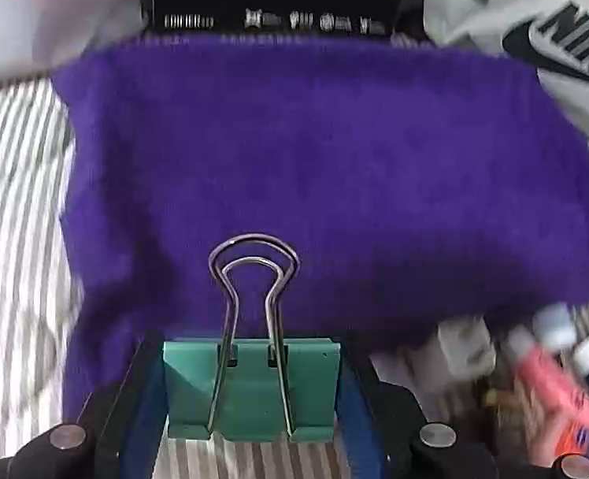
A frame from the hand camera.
Input: Which of these two is further from the camera: the surface at [286, 8], the surface at [238, 402]? Answer in JSON.
Output: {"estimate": "surface at [286, 8]"}
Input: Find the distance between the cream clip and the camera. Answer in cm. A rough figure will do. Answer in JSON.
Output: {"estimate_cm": null}
Input: If I'm looking through this camera, how far away is the purple towel at [338, 171]? Answer in cm. A rough figure will do. Answer in JSON.
Output: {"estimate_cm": 29}
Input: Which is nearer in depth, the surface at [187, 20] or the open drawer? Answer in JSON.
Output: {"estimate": null}
Input: Need depth of the green binder clip from the camera. Answer in cm. A rough figure will do. Answer in JSON.
Output: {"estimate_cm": 11}
